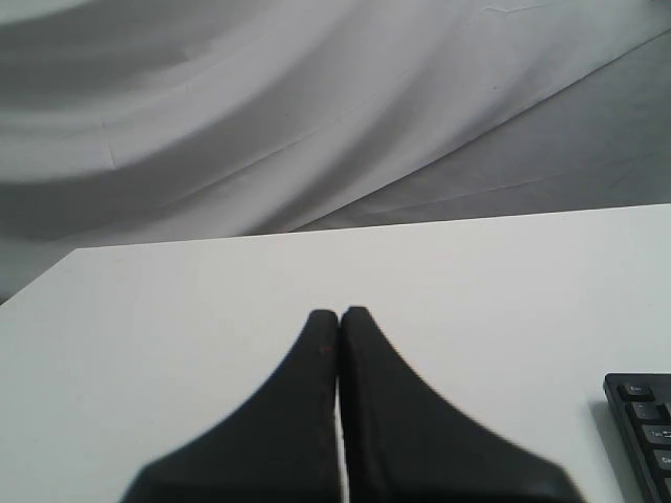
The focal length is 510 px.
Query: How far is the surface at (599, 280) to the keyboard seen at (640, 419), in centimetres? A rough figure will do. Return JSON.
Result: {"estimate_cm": 19}
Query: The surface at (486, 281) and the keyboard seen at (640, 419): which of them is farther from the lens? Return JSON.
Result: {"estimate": "surface at (486, 281)"}
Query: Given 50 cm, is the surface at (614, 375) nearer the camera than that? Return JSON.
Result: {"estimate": true}
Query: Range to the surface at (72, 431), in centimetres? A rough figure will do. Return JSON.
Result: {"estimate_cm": 39}
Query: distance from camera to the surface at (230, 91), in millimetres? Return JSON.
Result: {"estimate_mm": 1076}
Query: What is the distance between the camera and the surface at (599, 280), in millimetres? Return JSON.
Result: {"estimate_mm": 468}
